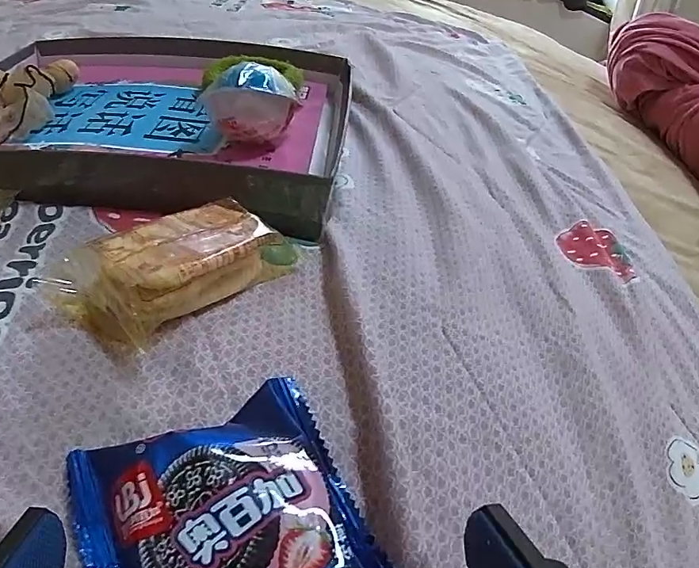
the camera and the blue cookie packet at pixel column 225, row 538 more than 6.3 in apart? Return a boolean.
False
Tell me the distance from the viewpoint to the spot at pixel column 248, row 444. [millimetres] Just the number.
118
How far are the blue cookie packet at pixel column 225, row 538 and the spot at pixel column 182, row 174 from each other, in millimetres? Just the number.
178
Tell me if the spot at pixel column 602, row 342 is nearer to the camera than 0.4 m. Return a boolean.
True
